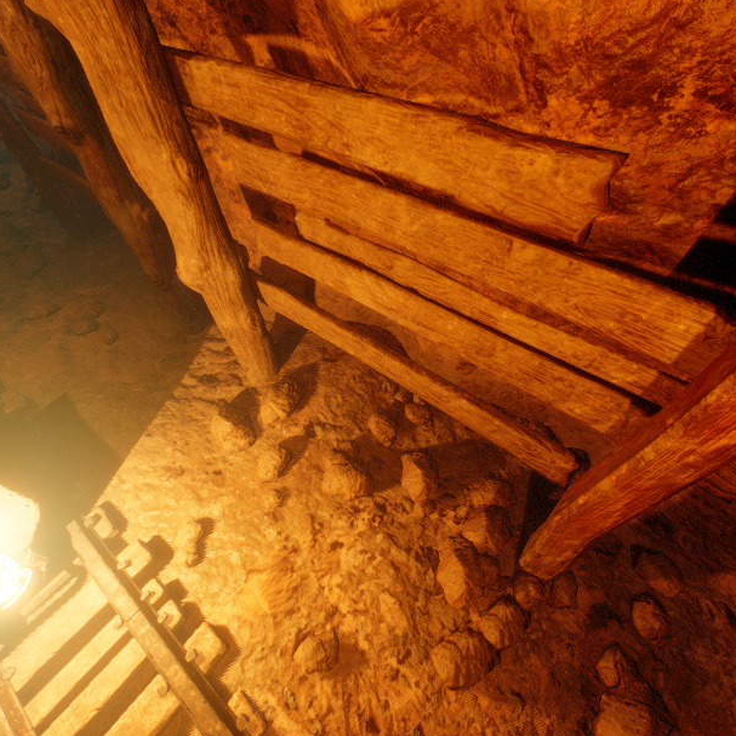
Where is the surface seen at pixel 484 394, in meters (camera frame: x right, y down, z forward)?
(0.95, 0.21, 3.15)

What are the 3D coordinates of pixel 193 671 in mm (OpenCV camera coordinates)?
(-985, 1710, 2225)

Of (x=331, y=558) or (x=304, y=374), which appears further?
(x=304, y=374)

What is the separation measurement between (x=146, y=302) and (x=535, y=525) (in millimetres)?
4384

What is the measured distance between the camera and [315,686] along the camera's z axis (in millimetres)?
2201

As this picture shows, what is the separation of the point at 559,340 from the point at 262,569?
2.36 m

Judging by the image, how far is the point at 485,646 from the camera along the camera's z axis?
2.10 meters

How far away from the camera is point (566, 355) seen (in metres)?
1.49

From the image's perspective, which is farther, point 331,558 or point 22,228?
point 22,228

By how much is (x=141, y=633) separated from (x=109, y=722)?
50 centimetres

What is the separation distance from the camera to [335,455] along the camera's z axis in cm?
302

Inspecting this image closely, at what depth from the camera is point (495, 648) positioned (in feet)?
7.05

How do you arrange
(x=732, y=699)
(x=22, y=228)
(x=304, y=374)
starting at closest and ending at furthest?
(x=732, y=699) → (x=304, y=374) → (x=22, y=228)

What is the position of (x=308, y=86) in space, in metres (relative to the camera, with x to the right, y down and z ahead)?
(-0.22, -1.05, 1.43)

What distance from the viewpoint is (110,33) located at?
5.20ft

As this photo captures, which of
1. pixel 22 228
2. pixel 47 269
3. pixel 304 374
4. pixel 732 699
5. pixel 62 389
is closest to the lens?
pixel 732 699

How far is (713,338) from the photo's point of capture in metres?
1.10

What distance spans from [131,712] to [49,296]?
433cm

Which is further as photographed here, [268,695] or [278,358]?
[278,358]

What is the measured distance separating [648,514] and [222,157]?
3.92m

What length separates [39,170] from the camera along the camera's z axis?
14.7 ft

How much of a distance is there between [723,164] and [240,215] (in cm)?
311

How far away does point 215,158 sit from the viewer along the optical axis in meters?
2.97
